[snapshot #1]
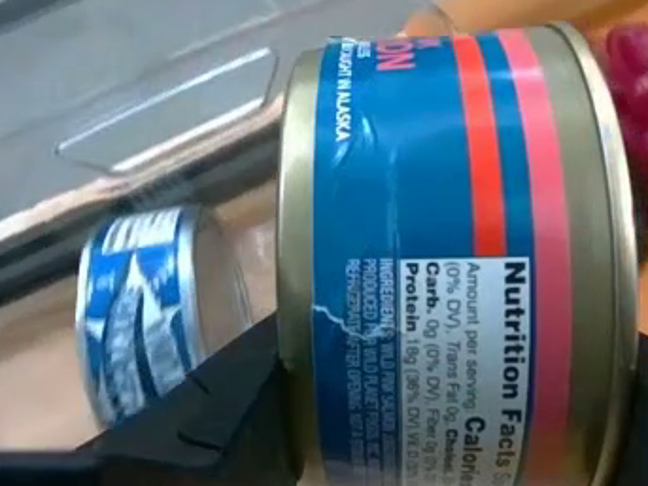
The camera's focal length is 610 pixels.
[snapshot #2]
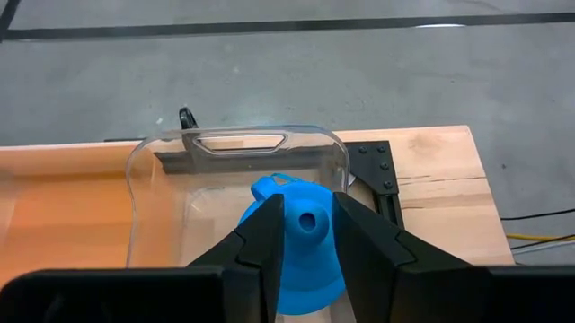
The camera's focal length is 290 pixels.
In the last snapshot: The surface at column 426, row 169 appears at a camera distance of 33.1 cm.
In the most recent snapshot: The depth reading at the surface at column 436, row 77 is 147.4 cm.
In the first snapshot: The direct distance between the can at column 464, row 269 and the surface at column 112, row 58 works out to 33.7 cm.
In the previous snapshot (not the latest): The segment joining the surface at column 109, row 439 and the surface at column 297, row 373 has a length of 2.5 cm.
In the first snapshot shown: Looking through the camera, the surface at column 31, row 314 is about 27.8 cm away.
